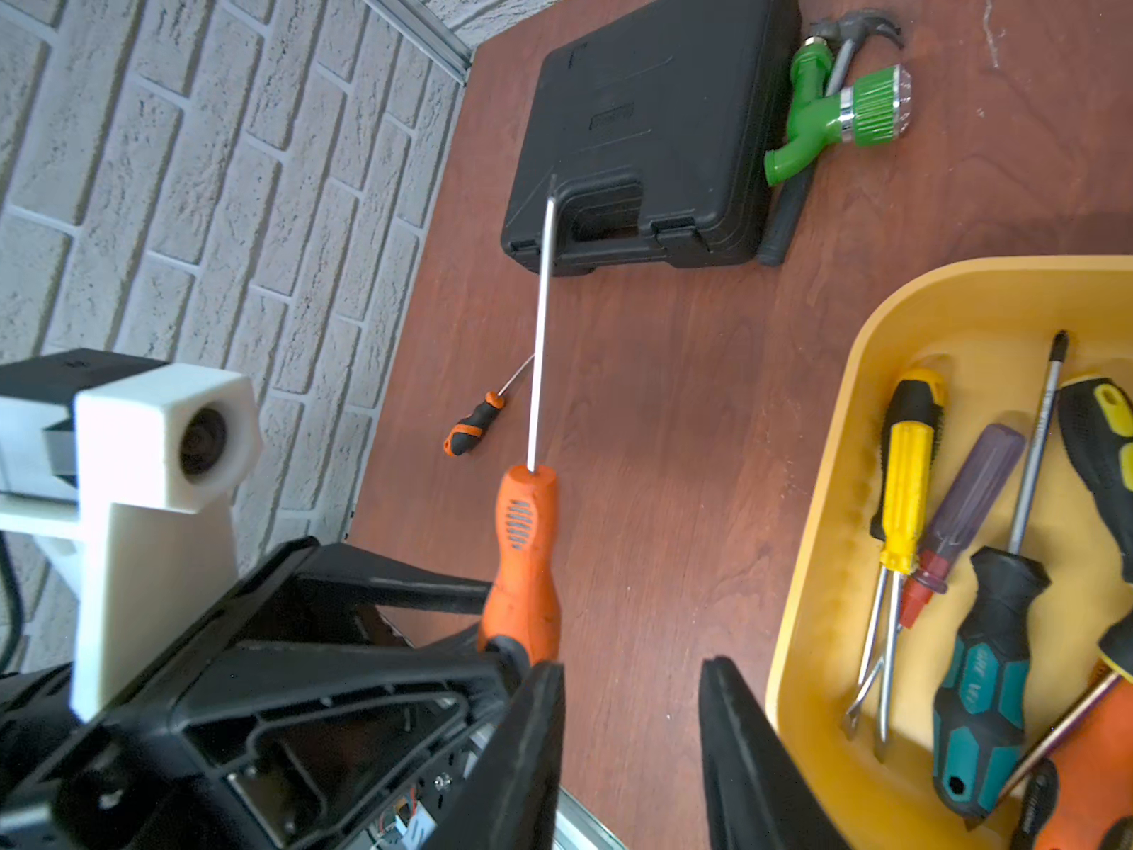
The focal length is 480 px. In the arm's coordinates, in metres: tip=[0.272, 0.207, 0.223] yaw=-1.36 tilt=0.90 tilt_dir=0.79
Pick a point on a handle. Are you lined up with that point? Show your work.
Handle: at (981, 718)
Where the gripper would land if lowered vertically: (637, 689)
Error right in the image ≈ 0.052 m
Error up in the image ≈ -0.039 m
Image right, in the arm's axes = (cos(yaw), sin(yaw)) = (cos(-1.36), sin(-1.36)) = (0.209, -0.978)
Image up, in the arm's axes = (-sin(yaw), cos(yaw)) = (0.978, 0.209)
Move = error right * image right + error up * image up = 0.052 * (0.209, -0.978) + (-0.039) * (0.978, 0.209) = (-0.027, -0.059) m
Target = tip + move = (0.272, 0.207) + (-0.027, -0.059) = (0.245, 0.148) m
Distance to move = sqrt((-0.027)^2 + (-0.059)^2) = 0.065 m
Lined up (within 0.02 m)? 0.065 >= 0.02, so no
